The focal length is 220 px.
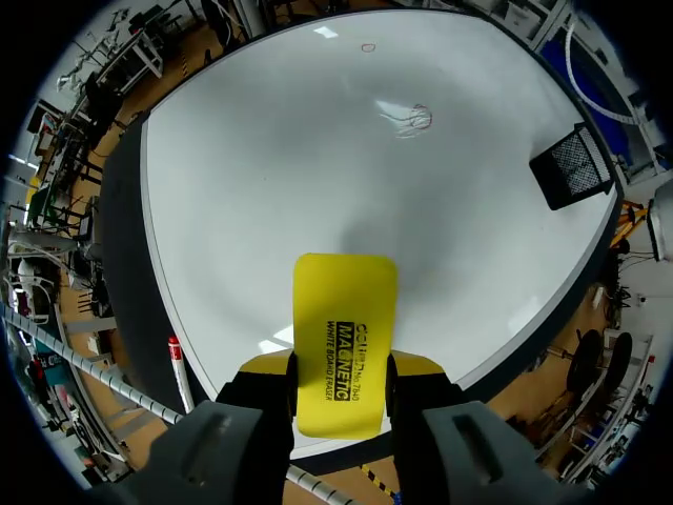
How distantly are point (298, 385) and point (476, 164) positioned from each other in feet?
0.828

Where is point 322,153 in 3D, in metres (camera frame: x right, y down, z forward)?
(-0.019, -0.102, 0.198)

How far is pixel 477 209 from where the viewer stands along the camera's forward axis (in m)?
0.188

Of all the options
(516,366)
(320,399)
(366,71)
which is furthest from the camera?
(366,71)

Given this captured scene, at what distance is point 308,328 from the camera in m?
0.094

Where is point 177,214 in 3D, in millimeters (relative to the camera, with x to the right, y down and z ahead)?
(-190, -50, 201)

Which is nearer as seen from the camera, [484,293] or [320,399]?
[320,399]

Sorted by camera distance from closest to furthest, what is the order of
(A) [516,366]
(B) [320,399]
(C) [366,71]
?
(B) [320,399] → (A) [516,366] → (C) [366,71]

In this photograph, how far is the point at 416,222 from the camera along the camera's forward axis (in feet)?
0.622

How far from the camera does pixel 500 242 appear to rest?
0.606 feet

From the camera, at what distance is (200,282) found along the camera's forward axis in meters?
0.193

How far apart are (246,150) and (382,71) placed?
199mm

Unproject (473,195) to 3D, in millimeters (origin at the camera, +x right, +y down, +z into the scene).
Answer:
(133, -63, 189)

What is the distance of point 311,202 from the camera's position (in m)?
0.195

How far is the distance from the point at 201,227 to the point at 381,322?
204mm

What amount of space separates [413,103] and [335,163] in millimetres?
124

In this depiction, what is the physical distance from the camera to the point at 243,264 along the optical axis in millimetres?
193

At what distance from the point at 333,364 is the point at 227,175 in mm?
210

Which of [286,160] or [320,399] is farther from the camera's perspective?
[286,160]

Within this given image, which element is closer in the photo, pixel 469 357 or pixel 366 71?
pixel 469 357

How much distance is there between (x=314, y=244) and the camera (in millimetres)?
191

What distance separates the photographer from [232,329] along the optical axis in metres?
0.188

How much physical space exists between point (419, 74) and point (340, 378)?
1.097 ft
